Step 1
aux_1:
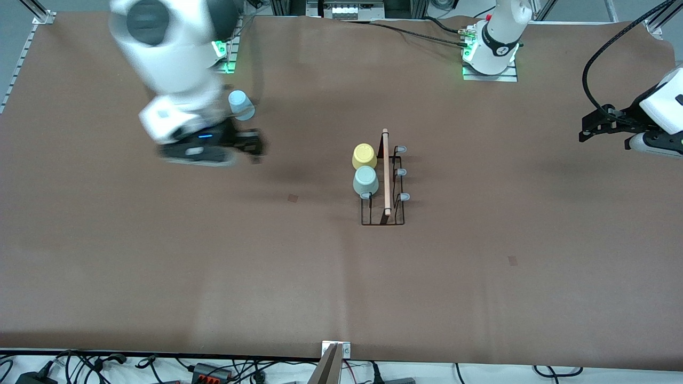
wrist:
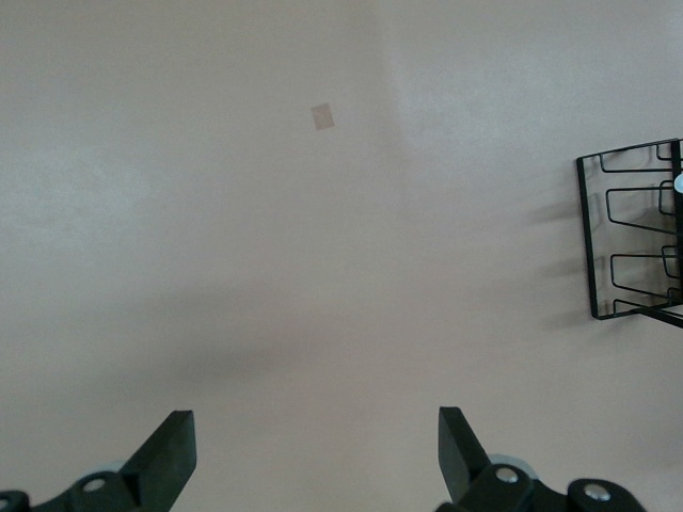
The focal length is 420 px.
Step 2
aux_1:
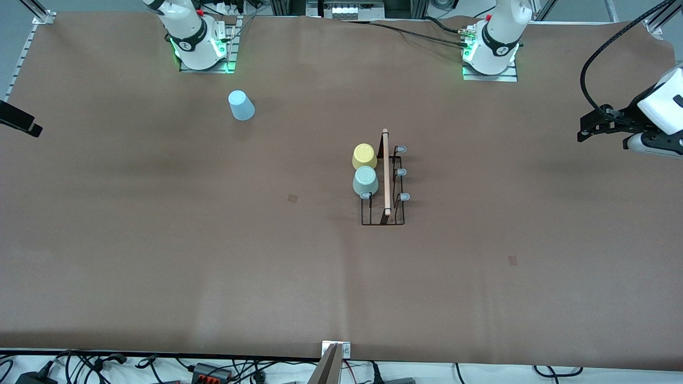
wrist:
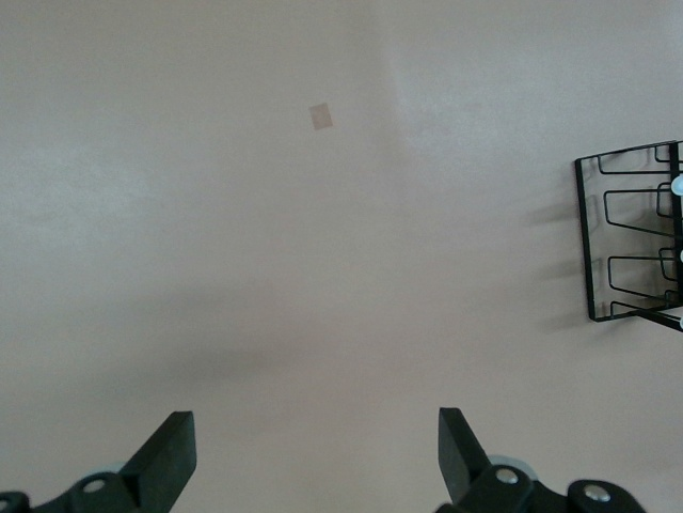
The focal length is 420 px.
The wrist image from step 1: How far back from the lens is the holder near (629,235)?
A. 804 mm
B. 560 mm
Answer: B.
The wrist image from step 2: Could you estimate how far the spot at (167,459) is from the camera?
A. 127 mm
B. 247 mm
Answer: A.
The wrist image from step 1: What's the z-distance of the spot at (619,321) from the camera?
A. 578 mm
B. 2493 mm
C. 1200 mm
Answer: A.
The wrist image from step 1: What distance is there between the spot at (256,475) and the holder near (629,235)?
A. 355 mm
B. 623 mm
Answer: B.
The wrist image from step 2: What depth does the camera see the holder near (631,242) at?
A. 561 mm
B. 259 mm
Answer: A.
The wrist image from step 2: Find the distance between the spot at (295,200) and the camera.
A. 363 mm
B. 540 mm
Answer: B.
